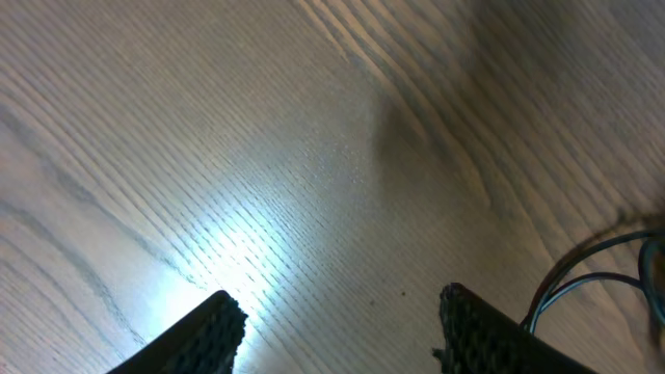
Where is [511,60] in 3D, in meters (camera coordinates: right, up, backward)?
(0.116, 0.083, -0.219)

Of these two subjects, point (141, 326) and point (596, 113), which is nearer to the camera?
point (596, 113)

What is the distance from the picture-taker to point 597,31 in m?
0.22

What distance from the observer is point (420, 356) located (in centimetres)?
24.0

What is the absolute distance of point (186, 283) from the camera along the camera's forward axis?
0.781ft

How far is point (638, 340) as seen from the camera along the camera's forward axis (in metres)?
0.24

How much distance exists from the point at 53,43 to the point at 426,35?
24.8 centimetres

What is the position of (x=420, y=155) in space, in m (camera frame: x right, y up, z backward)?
(0.057, 0.022, -0.226)

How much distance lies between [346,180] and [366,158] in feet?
0.07

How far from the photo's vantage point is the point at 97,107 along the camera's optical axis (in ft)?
0.74

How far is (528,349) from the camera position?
61 mm

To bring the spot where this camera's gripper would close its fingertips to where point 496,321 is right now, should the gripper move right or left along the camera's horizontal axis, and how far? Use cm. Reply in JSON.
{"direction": "right", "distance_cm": 3.5}

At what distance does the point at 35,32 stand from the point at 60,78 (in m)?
0.03

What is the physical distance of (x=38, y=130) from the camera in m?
0.23

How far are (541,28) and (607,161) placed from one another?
99mm

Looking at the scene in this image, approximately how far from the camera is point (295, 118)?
0.739ft

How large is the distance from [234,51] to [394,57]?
0.346ft

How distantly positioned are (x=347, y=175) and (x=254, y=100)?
8.0 cm

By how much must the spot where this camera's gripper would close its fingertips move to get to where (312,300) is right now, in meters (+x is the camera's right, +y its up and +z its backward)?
(-0.015, -0.046, -0.142)

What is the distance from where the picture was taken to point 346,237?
23.3 cm

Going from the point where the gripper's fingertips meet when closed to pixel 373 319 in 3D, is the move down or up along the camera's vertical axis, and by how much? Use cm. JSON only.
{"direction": "down", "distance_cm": 6.0}

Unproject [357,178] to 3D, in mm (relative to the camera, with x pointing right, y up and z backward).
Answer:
(16, 6, -229)

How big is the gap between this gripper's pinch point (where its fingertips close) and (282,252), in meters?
0.14

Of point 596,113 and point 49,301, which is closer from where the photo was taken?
point 596,113
